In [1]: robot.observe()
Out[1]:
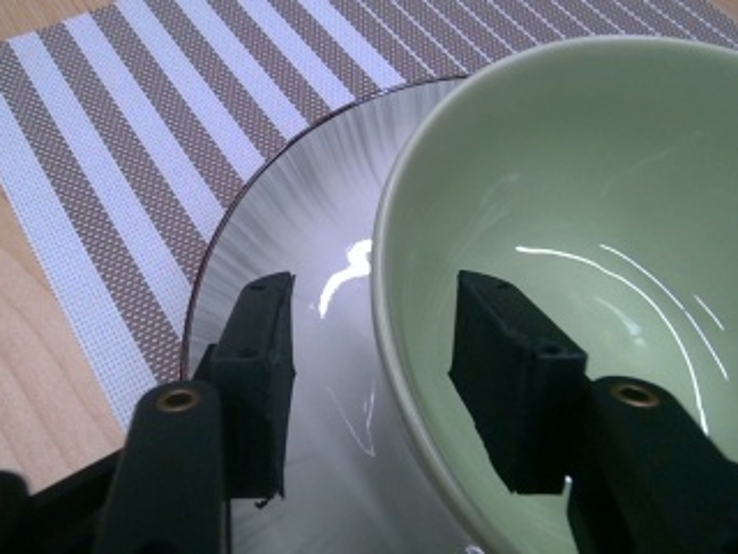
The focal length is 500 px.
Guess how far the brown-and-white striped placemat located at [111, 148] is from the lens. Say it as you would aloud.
Eighteen centimetres
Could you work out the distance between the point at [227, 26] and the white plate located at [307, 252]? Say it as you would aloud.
Twelve centimetres
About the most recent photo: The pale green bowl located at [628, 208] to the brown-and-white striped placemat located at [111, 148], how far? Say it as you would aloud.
Seventeen centimetres
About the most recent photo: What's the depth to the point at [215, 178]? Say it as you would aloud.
Eighteen centimetres
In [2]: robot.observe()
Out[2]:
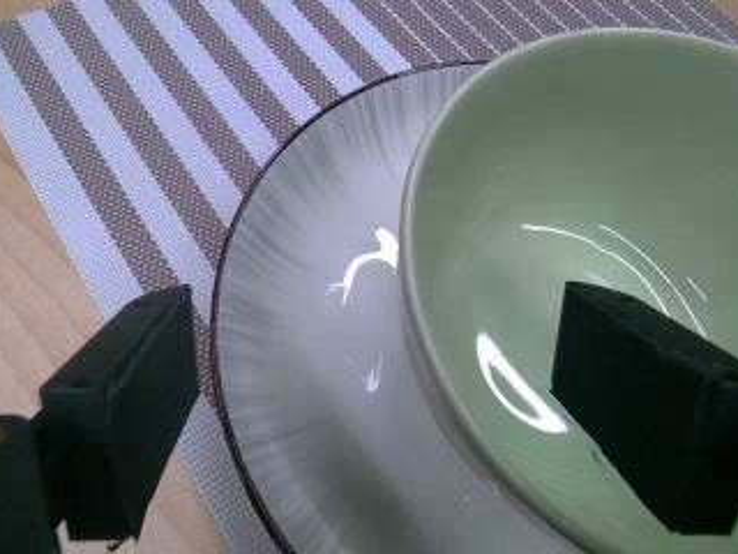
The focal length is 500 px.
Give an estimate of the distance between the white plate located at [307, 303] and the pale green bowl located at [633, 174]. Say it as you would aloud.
Eleven centimetres
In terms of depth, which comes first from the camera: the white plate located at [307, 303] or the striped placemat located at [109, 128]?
The white plate
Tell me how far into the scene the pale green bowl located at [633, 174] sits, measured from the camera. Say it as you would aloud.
Sixteen centimetres
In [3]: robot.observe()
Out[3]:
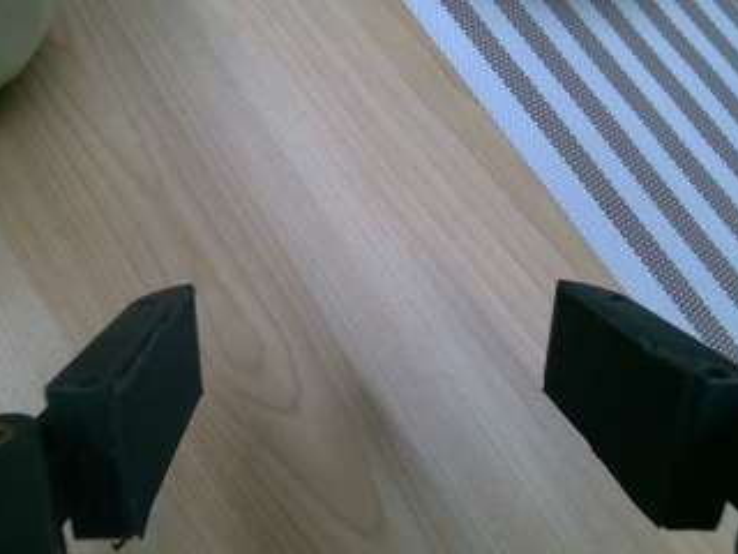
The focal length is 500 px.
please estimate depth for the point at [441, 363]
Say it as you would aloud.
Fourteen centimetres
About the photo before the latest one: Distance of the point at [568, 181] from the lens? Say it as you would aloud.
Sixteen centimetres
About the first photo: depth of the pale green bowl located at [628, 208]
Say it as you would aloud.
Fifteen centimetres
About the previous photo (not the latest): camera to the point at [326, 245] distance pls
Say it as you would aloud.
Sixteen centimetres
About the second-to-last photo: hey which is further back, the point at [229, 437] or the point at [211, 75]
The point at [211, 75]
